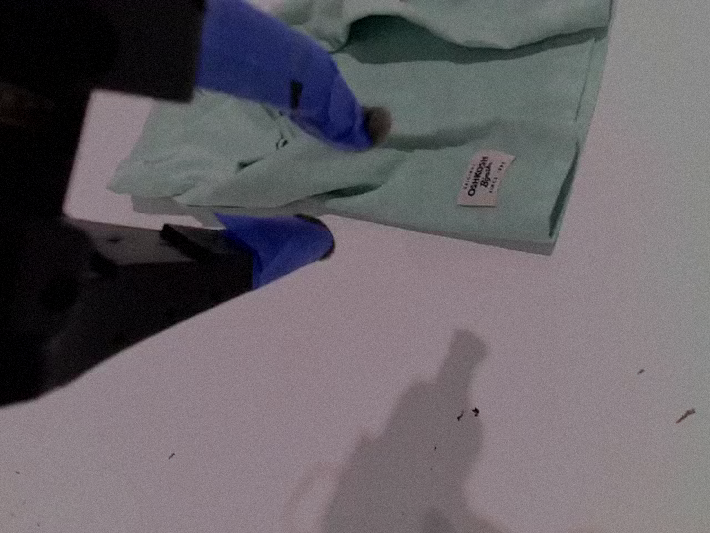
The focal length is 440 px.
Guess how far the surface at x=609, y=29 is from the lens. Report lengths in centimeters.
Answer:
Close to 18.4 centimetres.
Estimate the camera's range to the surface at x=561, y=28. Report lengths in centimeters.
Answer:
18.8 centimetres.
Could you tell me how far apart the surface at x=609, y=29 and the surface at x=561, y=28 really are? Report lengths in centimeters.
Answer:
Best guess: 1.9 centimetres.
